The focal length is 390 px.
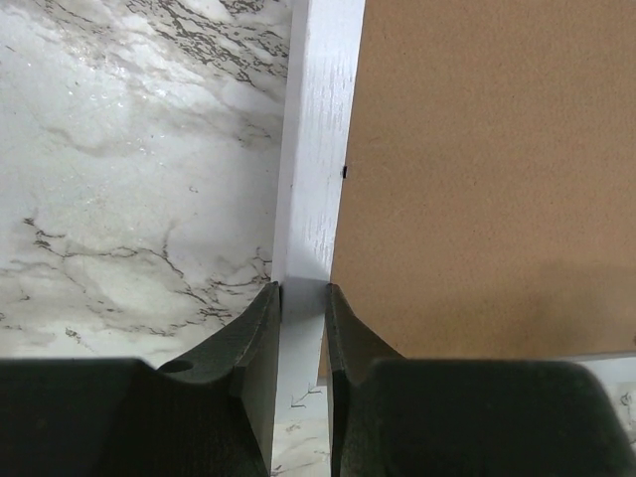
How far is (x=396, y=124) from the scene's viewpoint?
0.155 metres

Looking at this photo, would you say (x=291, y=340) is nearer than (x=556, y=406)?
No

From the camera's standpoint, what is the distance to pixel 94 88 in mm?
148

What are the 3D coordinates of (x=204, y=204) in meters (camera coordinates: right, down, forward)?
(-0.051, -0.017, 0.171)

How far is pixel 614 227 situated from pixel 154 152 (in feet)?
0.730

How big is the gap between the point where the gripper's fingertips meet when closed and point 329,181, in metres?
0.043

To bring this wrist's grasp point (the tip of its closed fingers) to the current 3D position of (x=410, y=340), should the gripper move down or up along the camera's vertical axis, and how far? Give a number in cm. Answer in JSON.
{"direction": "down", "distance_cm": 2.7}

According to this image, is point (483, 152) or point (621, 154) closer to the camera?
point (483, 152)

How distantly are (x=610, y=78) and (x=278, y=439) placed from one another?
206 millimetres

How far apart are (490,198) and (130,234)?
15.9 cm

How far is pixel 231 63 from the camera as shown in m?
0.155

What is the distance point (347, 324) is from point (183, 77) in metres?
0.118

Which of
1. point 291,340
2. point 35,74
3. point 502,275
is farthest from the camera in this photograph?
point 502,275

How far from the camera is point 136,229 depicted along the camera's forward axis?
6.60 inches

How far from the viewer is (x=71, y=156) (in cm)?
15.3

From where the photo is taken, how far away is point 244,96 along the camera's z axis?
160 mm

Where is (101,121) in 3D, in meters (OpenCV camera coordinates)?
(-0.086, -0.048, 0.152)

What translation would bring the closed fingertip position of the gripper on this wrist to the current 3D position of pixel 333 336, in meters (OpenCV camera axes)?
(0.010, 0.004, -0.055)

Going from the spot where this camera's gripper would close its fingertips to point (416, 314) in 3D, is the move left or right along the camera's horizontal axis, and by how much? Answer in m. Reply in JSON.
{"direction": "right", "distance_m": 0.051}

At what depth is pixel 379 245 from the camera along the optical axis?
0.167m

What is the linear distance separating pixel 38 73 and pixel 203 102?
59 millimetres

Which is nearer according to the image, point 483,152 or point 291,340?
point 291,340

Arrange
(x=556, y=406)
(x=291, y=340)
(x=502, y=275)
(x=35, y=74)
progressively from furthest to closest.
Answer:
1. (x=502, y=275)
2. (x=35, y=74)
3. (x=291, y=340)
4. (x=556, y=406)

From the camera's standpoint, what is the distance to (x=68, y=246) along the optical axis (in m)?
0.164

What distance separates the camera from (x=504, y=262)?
18.4 cm

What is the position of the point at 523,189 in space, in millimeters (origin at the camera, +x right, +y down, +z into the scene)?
(92, -25, 177)

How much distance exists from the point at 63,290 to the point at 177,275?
4.8 centimetres
